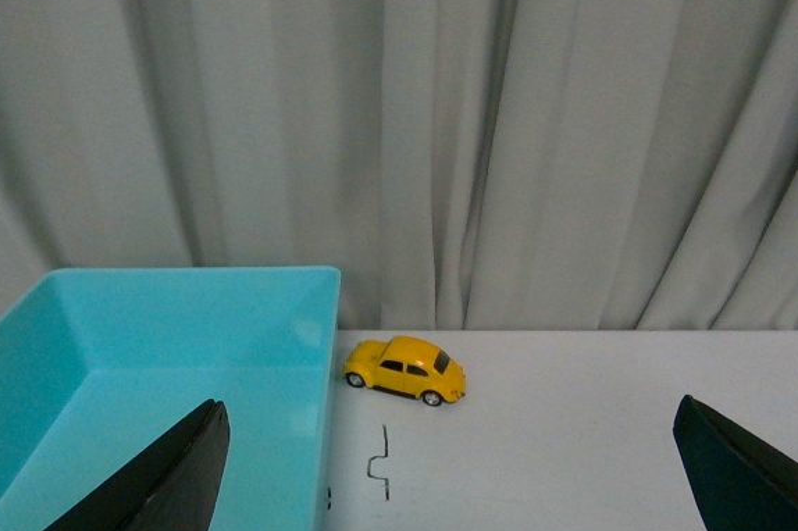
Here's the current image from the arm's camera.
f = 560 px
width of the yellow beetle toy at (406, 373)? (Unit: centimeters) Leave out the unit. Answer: 5
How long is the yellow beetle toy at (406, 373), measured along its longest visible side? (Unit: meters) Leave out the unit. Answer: 0.10
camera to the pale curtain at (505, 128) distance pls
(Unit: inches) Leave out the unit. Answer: 17
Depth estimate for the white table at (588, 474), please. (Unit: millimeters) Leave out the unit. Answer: 413
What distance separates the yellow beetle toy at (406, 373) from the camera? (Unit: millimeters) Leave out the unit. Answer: 461
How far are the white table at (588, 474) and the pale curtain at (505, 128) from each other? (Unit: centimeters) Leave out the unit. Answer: 27
